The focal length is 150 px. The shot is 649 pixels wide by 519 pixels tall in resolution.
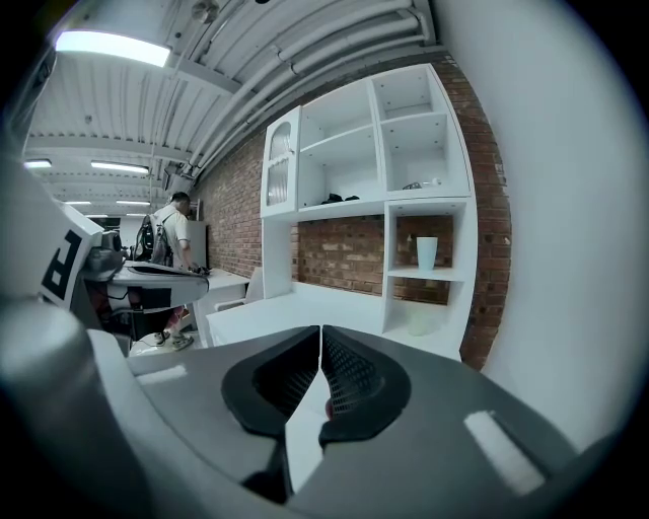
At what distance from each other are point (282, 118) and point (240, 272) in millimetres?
1599

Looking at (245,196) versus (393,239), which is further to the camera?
(245,196)

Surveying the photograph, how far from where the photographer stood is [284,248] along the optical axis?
1.05 m

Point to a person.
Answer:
(184, 226)

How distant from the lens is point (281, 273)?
1.03 metres

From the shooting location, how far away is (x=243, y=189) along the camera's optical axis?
1.59 meters

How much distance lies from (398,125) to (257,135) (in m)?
1.77

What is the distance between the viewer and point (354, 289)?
0.94 meters

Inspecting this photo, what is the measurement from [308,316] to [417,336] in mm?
491

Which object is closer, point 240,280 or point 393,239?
point 393,239

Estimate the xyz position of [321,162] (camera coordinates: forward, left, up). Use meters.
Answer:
(0.815, 0.015, 0.552)

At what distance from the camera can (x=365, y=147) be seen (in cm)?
64.9

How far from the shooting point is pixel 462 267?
1.401 ft

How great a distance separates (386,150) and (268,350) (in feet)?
2.36

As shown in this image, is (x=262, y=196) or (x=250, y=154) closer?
(x=262, y=196)

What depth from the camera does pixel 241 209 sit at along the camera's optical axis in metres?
1.62

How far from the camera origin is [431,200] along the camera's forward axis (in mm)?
422

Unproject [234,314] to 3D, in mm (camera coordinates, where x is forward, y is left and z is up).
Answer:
(697, 465, -303)
